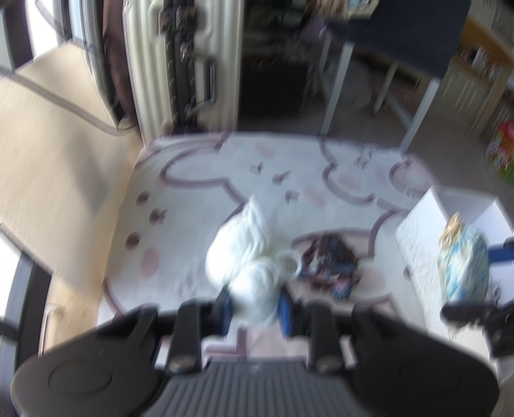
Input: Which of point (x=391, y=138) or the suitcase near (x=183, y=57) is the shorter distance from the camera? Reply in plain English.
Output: Checking point (x=391, y=138) against the suitcase near (x=183, y=57), the one with less depth is the suitcase near (x=183, y=57).
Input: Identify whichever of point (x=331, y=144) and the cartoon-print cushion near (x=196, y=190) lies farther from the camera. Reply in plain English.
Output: Of point (x=331, y=144) and the cartoon-print cushion near (x=196, y=190), the one sitting further away is point (x=331, y=144).
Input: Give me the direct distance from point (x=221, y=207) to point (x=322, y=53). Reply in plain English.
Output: The distance from point (x=221, y=207) to point (x=322, y=53) is 93.3 cm.
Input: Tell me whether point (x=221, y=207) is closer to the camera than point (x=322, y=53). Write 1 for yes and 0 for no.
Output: 1
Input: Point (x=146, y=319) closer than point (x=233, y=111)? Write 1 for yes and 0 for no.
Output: 1
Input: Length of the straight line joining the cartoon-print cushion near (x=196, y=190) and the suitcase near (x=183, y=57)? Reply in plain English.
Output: The distance from the cartoon-print cushion near (x=196, y=190) to the suitcase near (x=183, y=57) is 26.1 cm.
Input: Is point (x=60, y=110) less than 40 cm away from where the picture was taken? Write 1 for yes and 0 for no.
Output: 1
